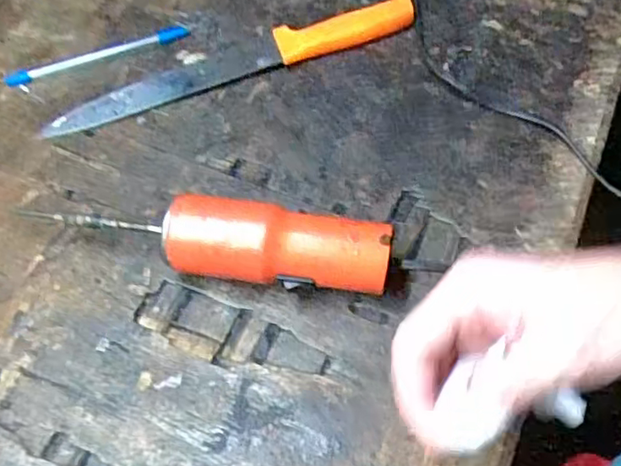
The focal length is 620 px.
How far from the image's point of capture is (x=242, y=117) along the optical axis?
1.459 ft

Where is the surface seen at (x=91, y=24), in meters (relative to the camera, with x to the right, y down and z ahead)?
(-0.177, -0.169, 0.505)

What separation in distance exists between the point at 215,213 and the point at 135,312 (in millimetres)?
78

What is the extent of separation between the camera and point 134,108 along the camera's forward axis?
0.447m

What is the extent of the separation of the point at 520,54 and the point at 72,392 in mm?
388

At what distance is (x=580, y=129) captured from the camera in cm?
43.1

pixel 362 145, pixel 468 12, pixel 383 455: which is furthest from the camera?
pixel 468 12

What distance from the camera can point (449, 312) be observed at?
25.8 centimetres

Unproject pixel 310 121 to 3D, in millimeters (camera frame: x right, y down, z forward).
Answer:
(0, -80, 443)

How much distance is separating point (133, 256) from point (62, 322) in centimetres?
5.6

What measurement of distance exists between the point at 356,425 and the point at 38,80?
0.344 meters

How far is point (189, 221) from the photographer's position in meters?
0.346

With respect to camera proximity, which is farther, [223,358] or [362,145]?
[362,145]

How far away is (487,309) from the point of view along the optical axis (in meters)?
0.254

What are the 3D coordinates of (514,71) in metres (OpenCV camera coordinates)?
(0.152, -0.120, 0.458)

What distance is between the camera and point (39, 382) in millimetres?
341

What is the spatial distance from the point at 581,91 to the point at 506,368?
284mm

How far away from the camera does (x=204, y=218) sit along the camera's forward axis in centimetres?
34.4

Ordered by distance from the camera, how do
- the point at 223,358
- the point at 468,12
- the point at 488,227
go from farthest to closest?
the point at 468,12, the point at 488,227, the point at 223,358

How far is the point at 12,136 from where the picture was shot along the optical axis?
1.440 ft

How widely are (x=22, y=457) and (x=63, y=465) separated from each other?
0.074 ft

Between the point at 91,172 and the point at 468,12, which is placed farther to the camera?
the point at 468,12

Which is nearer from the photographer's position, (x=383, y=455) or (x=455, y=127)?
(x=383, y=455)
